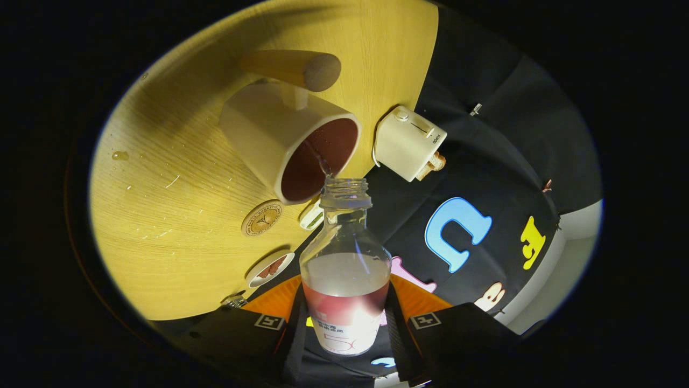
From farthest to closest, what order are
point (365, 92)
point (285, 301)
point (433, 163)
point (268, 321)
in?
1. point (433, 163)
2. point (365, 92)
3. point (285, 301)
4. point (268, 321)

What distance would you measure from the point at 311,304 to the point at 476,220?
0.828 metres

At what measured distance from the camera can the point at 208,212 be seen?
6.62 inches

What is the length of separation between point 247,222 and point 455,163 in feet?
2.846

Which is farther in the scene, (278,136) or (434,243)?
(434,243)

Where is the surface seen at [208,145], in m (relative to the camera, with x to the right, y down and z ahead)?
(-0.137, -0.062, 0.122)

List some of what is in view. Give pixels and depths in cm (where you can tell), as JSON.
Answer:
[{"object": "wooden table", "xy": [177, 226]}, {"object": "round coaster", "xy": [262, 217], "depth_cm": 27.3}, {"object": "cup", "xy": [280, 140], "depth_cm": 7.6}]

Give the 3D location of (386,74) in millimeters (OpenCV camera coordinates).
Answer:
(75, -292, 259)

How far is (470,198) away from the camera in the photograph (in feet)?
2.240

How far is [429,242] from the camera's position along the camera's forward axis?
65.8 cm

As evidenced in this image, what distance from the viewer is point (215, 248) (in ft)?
0.685

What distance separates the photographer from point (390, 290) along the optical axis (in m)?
0.109

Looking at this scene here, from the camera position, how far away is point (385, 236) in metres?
0.676

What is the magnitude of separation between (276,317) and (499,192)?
1.032 meters

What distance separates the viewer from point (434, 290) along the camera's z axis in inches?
24.24

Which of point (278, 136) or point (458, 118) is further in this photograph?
point (458, 118)

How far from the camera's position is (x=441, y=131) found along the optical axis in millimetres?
378

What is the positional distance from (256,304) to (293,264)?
0.670 meters
